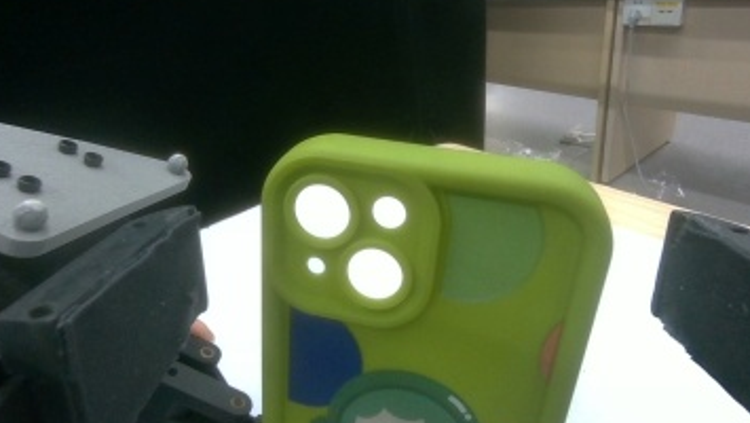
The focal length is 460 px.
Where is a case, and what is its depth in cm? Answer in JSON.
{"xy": [434, 295], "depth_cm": 9.9}
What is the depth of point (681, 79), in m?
1.436
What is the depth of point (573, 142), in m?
2.128
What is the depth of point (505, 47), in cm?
188.0
